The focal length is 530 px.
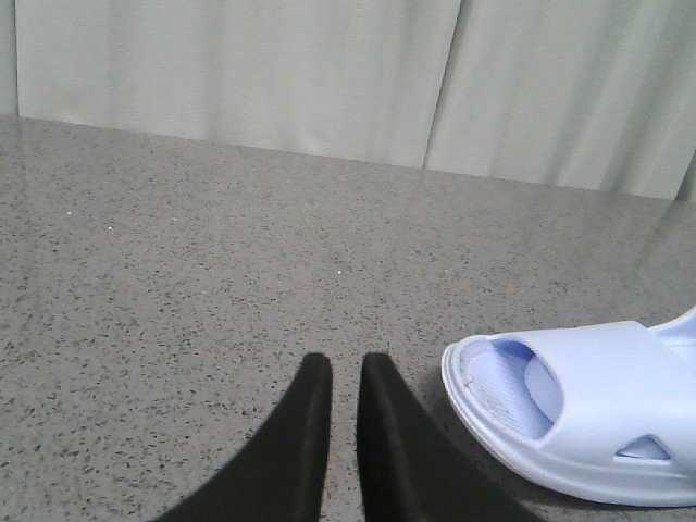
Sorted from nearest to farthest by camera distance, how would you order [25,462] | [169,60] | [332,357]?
[25,462], [332,357], [169,60]

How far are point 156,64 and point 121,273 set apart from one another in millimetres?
273

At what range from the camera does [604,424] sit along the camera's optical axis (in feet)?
0.80

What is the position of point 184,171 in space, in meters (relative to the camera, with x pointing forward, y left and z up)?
(0.498, 0.152, 0.063)

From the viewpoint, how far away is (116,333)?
296 mm

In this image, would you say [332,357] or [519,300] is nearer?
[332,357]

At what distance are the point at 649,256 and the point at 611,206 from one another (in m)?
0.13

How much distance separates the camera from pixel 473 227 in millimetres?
526

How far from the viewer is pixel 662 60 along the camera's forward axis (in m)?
0.67

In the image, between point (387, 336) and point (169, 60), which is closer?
point (387, 336)

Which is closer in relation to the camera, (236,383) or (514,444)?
(514,444)

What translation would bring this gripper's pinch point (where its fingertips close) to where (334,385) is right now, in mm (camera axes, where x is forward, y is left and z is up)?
(180, 7, -48)

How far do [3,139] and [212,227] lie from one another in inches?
8.65

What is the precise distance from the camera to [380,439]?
0.09 metres

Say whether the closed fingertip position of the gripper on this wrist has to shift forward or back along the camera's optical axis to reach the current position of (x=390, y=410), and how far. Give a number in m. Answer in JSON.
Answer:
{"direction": "back", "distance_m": 0.028}

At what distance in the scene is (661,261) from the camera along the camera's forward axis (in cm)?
55.0

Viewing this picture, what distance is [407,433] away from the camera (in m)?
0.08

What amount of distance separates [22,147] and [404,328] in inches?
14.48

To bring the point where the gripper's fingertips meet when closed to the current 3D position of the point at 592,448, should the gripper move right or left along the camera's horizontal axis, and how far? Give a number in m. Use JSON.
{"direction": "right", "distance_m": 0.109}

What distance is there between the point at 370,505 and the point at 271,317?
24.8cm

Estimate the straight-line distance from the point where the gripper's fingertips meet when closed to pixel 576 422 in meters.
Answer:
0.17

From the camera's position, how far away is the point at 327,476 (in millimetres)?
245

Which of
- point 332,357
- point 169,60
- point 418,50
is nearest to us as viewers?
point 332,357

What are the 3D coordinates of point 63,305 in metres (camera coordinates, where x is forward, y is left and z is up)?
(0.307, 0.162, -0.037)

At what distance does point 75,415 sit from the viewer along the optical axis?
244mm

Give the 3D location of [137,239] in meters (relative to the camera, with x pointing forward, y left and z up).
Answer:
(0.381, 0.149, 0.000)
